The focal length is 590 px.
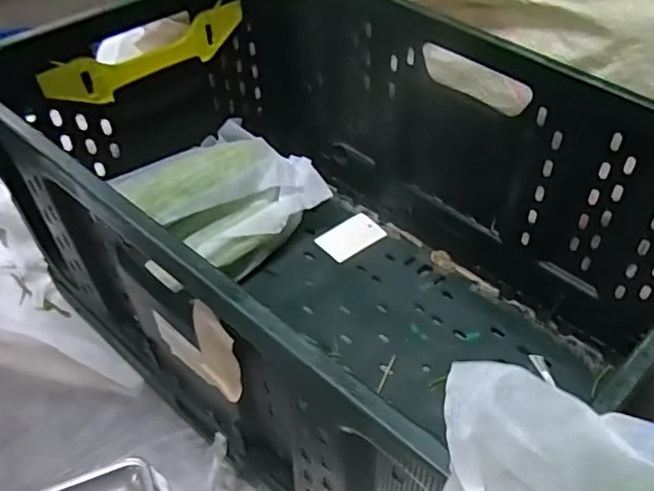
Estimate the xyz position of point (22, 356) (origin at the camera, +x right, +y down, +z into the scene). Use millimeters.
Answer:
(-337, 126, 673)

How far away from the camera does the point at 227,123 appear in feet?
2.60

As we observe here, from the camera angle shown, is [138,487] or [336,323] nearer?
[138,487]

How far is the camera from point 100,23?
2.073 feet

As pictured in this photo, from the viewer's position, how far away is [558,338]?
2.211 ft

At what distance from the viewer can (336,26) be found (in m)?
0.74

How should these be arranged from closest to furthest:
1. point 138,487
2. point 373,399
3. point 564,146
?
point 373,399 → point 138,487 → point 564,146

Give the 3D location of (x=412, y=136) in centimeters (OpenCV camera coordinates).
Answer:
(10.4, -12.6, 72.3)

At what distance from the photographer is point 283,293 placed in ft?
2.44

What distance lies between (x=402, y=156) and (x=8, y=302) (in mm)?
502

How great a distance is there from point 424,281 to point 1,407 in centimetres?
49.8

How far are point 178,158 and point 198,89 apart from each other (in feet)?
0.27

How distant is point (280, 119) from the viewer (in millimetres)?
842

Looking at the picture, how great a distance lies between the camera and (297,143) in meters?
0.85

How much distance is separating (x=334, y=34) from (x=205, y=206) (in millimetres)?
256

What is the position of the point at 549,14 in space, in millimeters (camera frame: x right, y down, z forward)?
(240, -243, 657)

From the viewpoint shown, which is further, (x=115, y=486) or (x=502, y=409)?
(x=115, y=486)

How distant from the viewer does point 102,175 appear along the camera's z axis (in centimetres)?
71.6

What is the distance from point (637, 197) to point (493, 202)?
167 mm

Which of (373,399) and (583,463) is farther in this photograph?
(373,399)

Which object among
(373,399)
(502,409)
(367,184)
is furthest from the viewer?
(367,184)

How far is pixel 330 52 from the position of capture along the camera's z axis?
768 millimetres

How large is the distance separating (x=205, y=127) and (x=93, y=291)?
277mm
